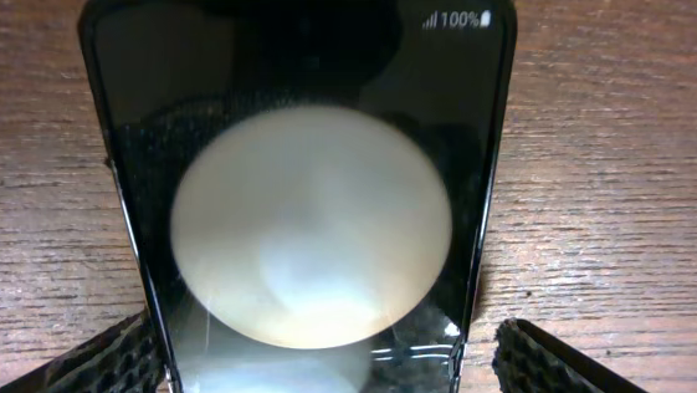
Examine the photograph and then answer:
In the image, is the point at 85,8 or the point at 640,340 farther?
the point at 640,340

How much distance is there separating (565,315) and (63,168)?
0.402ft

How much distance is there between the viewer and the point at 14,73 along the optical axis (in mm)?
70

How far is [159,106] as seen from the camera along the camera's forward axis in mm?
69

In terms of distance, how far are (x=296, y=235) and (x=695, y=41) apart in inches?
3.47

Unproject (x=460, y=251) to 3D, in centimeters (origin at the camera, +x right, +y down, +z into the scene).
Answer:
(2.4, 1.2, 8.7)

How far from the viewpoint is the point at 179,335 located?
88 mm

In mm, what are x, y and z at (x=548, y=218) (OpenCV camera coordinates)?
(46, 5, 94)

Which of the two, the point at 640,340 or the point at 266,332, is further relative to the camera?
the point at 640,340

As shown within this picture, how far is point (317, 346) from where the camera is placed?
9.0cm

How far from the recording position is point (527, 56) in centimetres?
7.9

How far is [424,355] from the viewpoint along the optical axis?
9.7cm

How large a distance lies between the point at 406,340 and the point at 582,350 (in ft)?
0.183

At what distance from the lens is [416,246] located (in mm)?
83

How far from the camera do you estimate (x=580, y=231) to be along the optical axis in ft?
0.317

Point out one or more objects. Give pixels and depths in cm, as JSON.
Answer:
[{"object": "phone", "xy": [314, 219], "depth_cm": 7.7}]

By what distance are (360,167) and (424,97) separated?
1.7 centimetres

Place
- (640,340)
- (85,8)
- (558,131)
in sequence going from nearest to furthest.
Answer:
(85,8), (558,131), (640,340)
